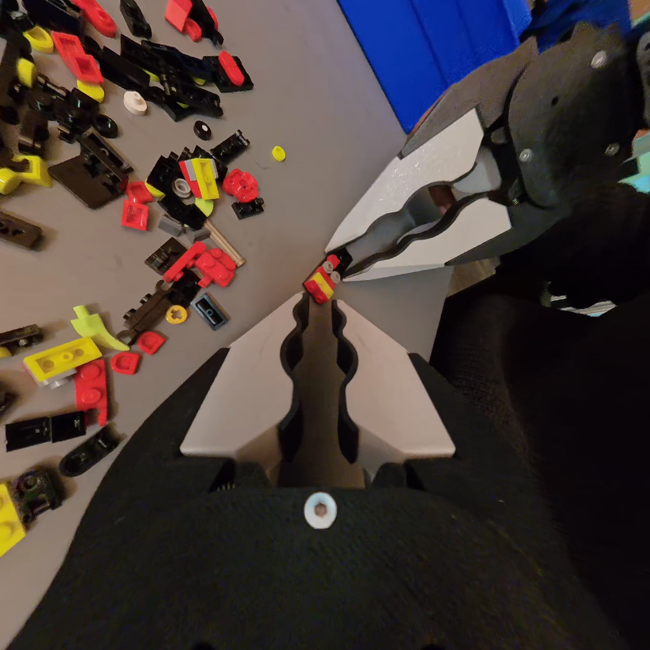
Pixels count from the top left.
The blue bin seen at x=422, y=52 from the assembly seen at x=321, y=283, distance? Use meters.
Approximately 0.237 m

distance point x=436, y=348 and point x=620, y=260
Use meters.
Approximately 0.197 m

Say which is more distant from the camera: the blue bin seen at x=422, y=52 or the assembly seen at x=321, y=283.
The blue bin

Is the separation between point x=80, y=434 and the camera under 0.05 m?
No

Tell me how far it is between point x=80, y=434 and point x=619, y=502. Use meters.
Approximately 0.232 m

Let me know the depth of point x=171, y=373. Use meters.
Approximately 0.112 m

